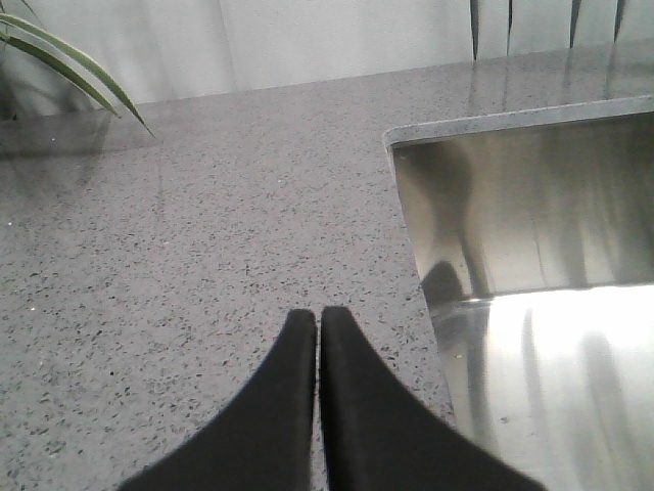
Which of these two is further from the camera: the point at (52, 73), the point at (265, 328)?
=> The point at (52, 73)
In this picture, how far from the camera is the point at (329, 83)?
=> 57.6 cm
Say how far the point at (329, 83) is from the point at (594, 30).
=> 30.0 cm
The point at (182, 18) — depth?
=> 55.8 cm
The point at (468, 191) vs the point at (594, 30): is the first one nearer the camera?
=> Yep
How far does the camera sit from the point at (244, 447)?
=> 6.5 cm
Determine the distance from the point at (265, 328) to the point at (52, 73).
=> 50.3 cm
